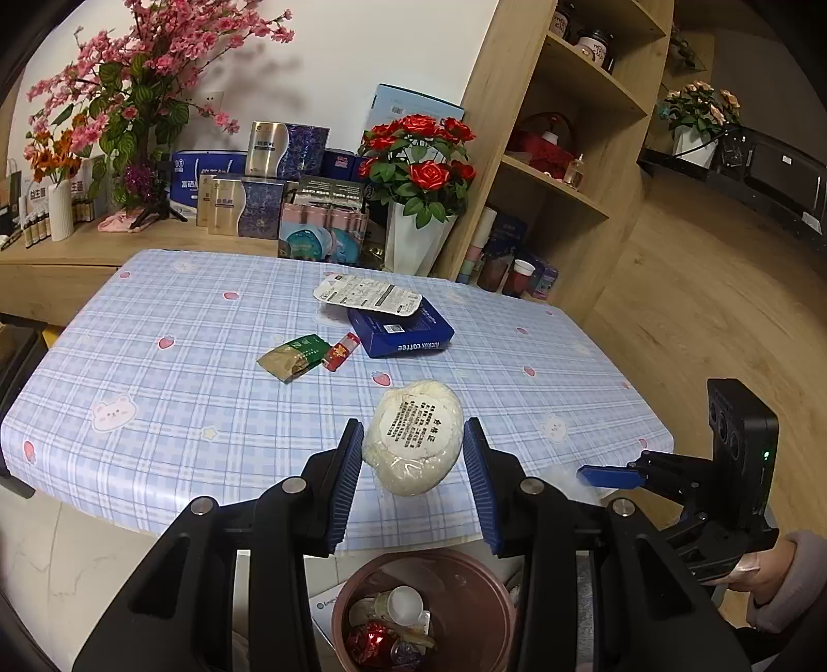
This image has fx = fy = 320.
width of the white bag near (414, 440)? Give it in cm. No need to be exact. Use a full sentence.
The physical width of the white bag near (414, 440) comes out to 4 centimeters.
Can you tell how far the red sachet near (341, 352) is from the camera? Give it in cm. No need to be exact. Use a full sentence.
Along the camera's viewing axis, the red sachet near (341, 352) is 44 centimeters out.
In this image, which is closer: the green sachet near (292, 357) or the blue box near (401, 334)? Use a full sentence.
Looking at the green sachet near (292, 357) and the blue box near (401, 334), what sits nearer the lens is the green sachet.
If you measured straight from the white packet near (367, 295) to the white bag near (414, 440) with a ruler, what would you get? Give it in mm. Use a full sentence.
Going straight from the white packet near (367, 295) to the white bag near (414, 440) covers 396 millimeters.
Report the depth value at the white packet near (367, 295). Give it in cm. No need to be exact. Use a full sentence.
The camera sees the white packet near (367, 295) at a depth of 49 centimeters.
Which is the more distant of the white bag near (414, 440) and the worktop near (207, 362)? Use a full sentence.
Of the white bag near (414, 440) and the worktop near (207, 362), the one with the larger depth is the worktop.
